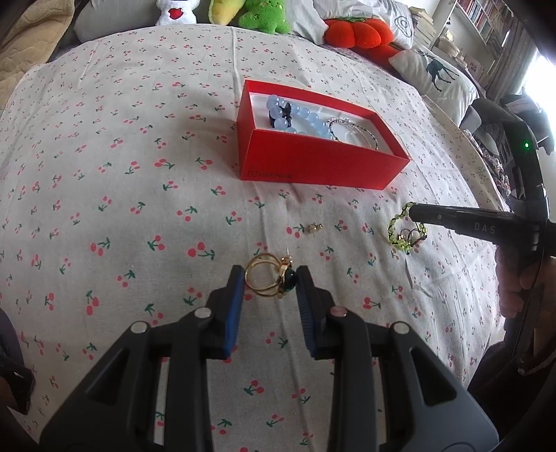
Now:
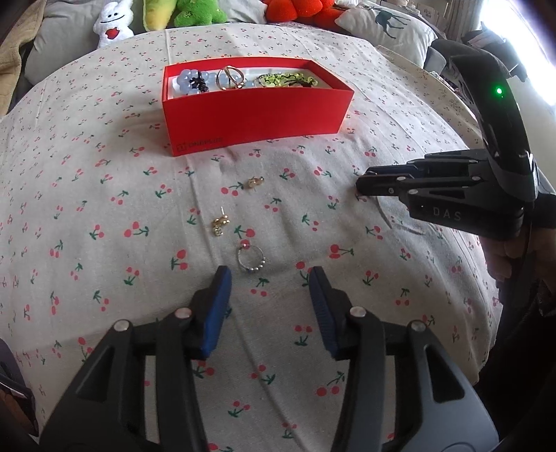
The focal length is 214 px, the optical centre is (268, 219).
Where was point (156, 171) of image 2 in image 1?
[224, 192]
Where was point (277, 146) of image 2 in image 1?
[336, 196]
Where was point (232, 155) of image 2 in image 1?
[297, 195]
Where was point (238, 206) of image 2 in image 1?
[299, 248]
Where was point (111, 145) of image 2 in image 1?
[173, 145]
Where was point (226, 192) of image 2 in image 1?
[290, 232]
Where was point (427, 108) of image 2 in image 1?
[457, 172]
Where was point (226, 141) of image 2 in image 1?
[292, 178]
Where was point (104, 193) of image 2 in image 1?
[167, 202]
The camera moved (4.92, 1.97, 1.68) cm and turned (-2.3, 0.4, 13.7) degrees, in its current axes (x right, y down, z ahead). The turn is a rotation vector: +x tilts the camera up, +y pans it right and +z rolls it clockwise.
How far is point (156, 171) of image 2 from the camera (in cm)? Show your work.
Same point in image 1: (224, 192)
Lens distortion: too large to triangulate
Depth by eye ≈ 15.4 cm
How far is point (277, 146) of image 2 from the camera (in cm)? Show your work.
Same point in image 1: (336, 196)
Lens distortion: small
Without the rotation = (336, 196) rotated by (2.3, -0.4, -13.7) degrees = (326, 172)
Shift in x = 326 - 277 = 49 px
Pixels from centre = 326 - 268 = 58 px
Depth = (focal length * move right - pixels from centre * move ahead) / shift = (214 * 4.92 - 58 * 1.68) / 49 = (1052.88 - 97.44) / 49 = 955.44 / 49 = 19.5 cm
